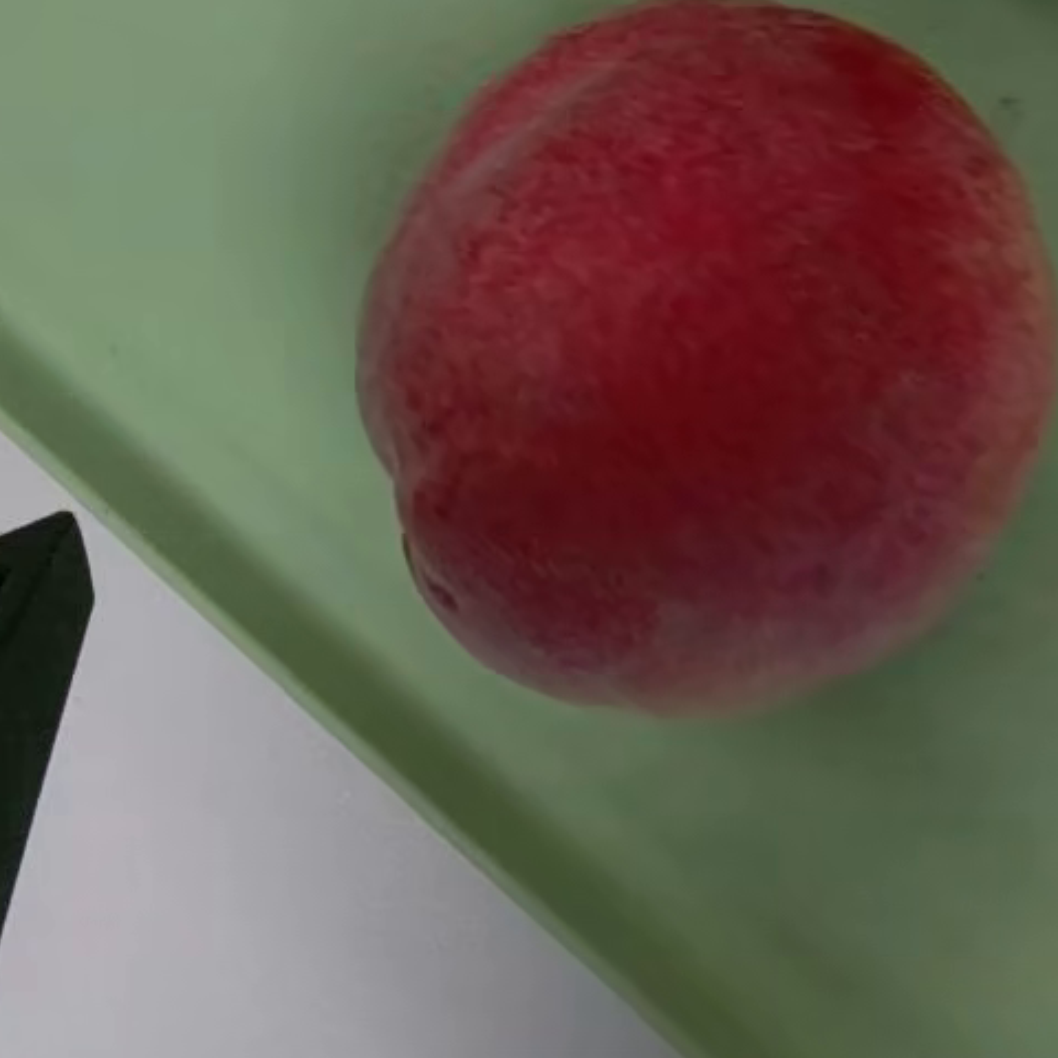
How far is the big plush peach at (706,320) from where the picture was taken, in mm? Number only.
118
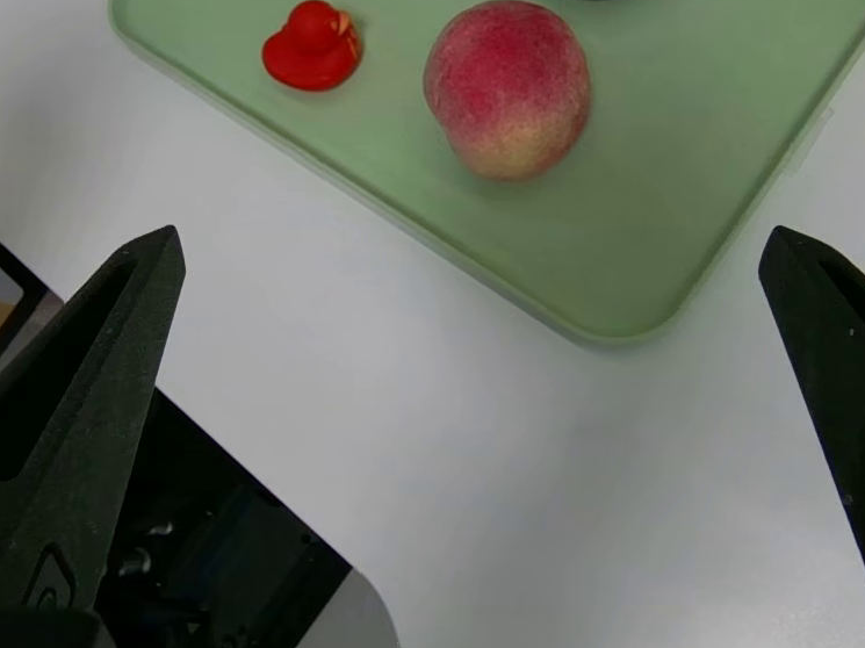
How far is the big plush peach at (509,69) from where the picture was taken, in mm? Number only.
296
